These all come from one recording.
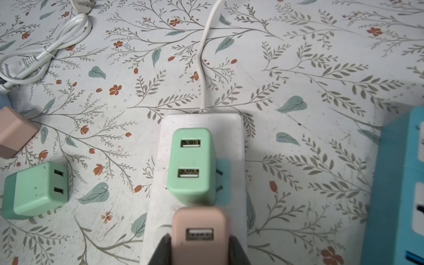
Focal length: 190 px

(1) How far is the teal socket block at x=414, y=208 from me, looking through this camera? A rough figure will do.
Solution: 132 mm
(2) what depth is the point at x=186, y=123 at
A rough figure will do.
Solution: 173 mm
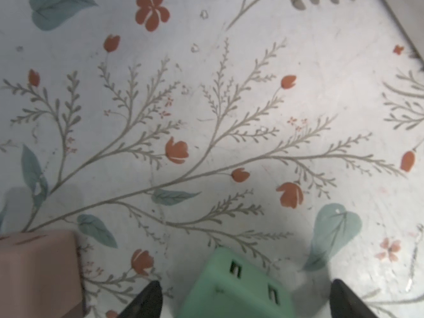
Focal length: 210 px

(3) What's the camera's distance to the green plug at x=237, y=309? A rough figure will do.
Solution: 73 mm
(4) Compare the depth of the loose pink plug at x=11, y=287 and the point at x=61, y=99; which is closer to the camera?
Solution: The loose pink plug at x=11, y=287
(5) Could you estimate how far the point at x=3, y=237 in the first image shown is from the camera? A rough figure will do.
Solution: 169 mm
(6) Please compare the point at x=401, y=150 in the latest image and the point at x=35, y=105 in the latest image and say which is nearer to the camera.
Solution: The point at x=401, y=150 in the latest image
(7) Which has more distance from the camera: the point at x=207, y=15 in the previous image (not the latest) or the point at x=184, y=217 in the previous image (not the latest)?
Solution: The point at x=207, y=15 in the previous image (not the latest)
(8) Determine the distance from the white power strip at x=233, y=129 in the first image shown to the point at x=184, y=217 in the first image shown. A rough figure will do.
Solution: 98 mm
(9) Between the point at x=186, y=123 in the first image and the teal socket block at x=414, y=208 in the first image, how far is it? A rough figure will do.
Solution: 175 mm
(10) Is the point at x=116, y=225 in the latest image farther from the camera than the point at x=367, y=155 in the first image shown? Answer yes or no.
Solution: No
